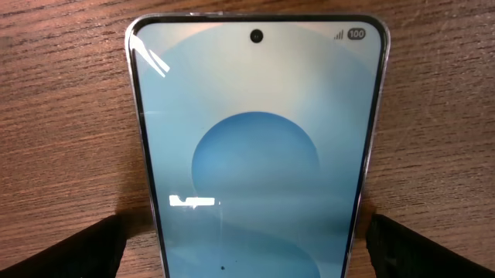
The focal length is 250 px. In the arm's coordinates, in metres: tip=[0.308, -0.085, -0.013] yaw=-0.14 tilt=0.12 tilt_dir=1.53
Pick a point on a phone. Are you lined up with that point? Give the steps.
Phone: pixel (257, 84)
Spot straight below the gripper: (245, 227)
Offset right in the picture ≈ 0.003 m
Offset up in the picture ≈ 0.054 m
Picture right, in the arm's axes = (cos(yaw), sin(yaw)) = (cos(-0.14), sin(-0.14)) = (0.990, -0.140)
Picture up, in the arm's axes = (-sin(yaw), cos(yaw)) = (0.140, 0.990)
Move = offset right × picture right + offset up × picture up = 0.003 × (0.990, -0.140) + 0.054 × (0.140, 0.990) = (0.011, 0.053) m
Goal = tip + move = (0.308, -0.085) + (0.011, 0.053) = (0.319, -0.032) m
Distance to move = √(0.011² + 0.053²) = 0.054 m
Lined up (within 0.02 m)? 0.054 ≥ 0.02, so no
